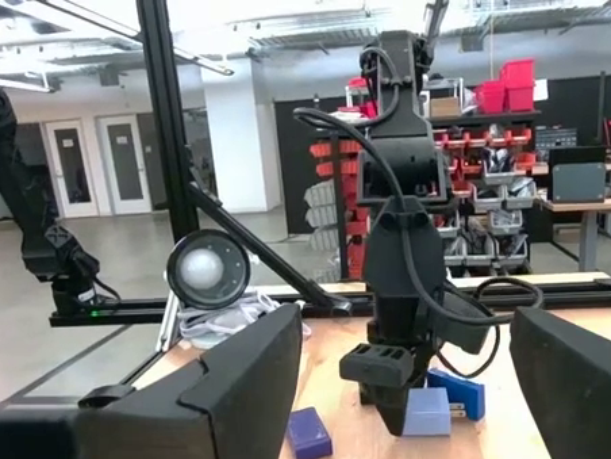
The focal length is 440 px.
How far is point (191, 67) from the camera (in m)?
5.226
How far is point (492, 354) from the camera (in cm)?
55.6
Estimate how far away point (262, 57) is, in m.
5.175
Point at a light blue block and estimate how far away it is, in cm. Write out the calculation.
Location: (427, 420)
Edge pixels: (427, 389), (427, 435)
Size in pixels = 435 - 389 = 46 px
Real size ≈ 4.2 cm
Distance = focal length * real size / size in pixels = 440 * 4.2 / 46 = 40.2 cm
